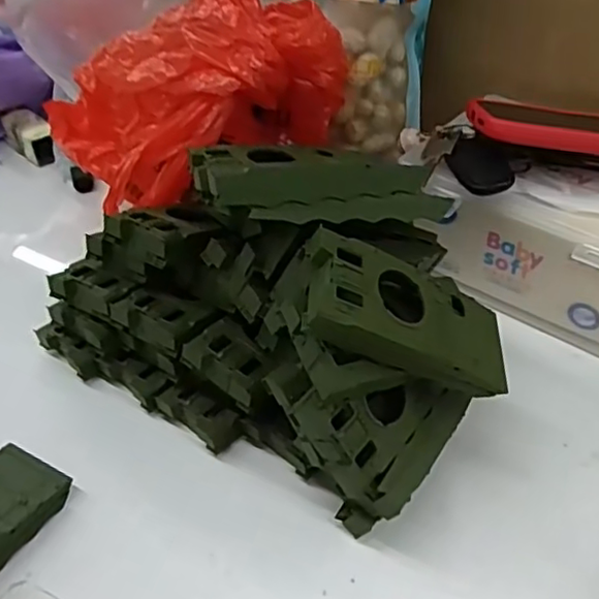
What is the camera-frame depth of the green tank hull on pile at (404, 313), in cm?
28.2
